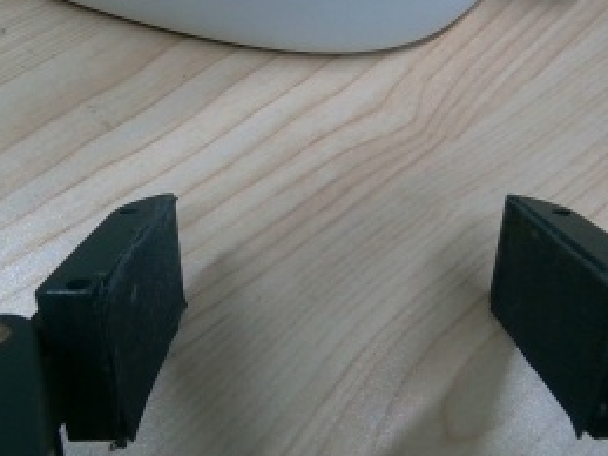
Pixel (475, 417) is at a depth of 0.095 m.
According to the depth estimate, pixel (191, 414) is 0.095 m from the camera.
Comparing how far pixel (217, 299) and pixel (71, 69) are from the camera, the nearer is pixel (217, 299).
